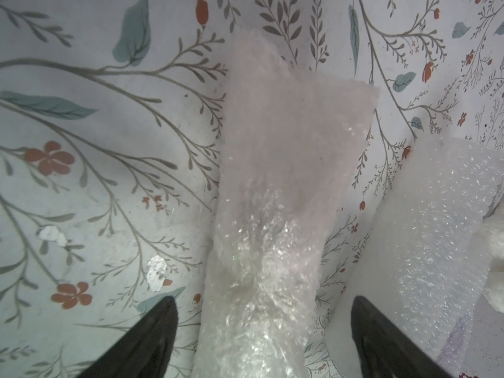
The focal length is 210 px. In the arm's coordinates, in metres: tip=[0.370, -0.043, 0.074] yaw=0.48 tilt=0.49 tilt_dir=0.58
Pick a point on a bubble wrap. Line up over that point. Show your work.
Bubble wrap: pixel (421, 271)
Going straight down, the gripper lands at: (221, 225)
Offset right in the image ~ 0.174 m
Offset up in the image ~ -0.069 m
Image right, in the arm's axes = (cos(yaw), sin(yaw)) = (cos(0.48), sin(0.48)) = (0.887, 0.462)
Image up, in the arm's axes = (-sin(yaw), cos(yaw)) = (-0.462, 0.887)
Move = offset right * image right + offset up * image up = 0.174 * (0.887, 0.462) + (-0.069) * (-0.462, 0.887) = (0.186, 0.019) m
Goal = tip + move = (0.370, -0.043) + (0.186, 0.019) = (0.556, -0.024) m
Length of the move = sqrt(0.186**2 + 0.019**2) = 0.187 m
Lined up before the move (within 0.02 m)? 0.187 >= 0.02, so no
